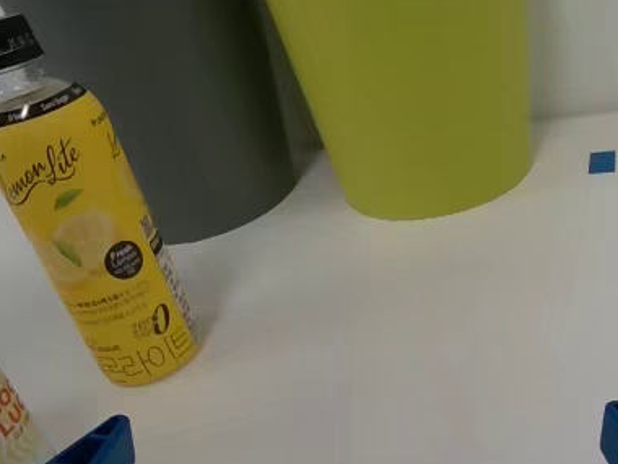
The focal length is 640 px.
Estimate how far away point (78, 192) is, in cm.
31.7
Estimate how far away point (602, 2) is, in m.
0.524
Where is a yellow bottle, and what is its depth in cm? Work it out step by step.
Pixel: (60, 163)
Endpoints: (23, 227), (129, 169)
Apparent size = √((129 − 23)² + (227 − 169)²) = 121 px
Actual size ≈ 6.0 cm
Depth = focal length × actual size ÷ apparent size = 640 × 6.0 ÷ 121 = 31.7 cm
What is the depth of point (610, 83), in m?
0.559
